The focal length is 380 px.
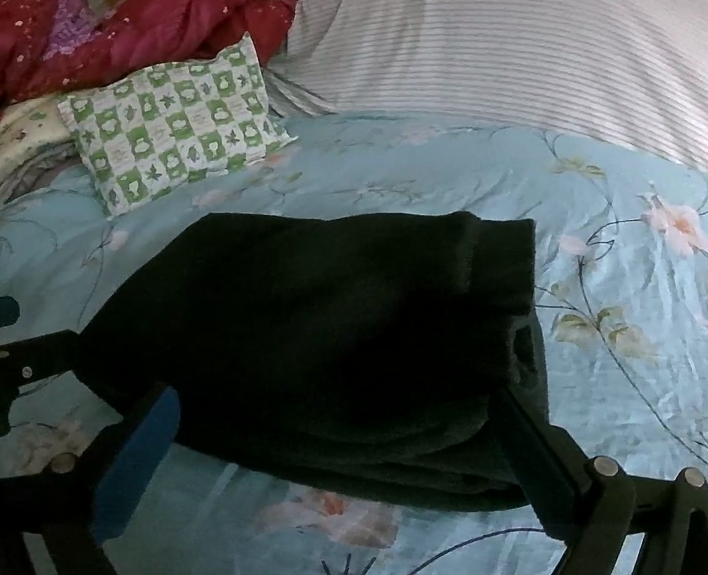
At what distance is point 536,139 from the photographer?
0.436 meters

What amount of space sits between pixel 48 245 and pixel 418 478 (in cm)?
48.9

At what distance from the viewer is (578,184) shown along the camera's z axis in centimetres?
36.8

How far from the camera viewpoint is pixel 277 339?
0.528 ft

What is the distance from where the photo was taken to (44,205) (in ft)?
1.238

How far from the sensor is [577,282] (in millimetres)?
260

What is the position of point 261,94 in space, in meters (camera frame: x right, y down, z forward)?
(-0.161, -0.346, 0.591)

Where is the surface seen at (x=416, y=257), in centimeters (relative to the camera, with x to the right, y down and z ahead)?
(2.8, -1.4, 16.9)

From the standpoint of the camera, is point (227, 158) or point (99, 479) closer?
point (99, 479)

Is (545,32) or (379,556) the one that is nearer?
(379,556)

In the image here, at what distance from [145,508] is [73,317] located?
0.220 m

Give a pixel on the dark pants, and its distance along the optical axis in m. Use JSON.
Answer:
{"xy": [337, 339], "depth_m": 0.156}

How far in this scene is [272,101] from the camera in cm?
71.6

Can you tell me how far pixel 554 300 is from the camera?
246mm

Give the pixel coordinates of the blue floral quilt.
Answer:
(672, 364)

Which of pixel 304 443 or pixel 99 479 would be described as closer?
pixel 99 479

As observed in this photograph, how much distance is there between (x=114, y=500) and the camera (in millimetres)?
61

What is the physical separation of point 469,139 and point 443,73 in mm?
134

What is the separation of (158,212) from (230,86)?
0.914ft
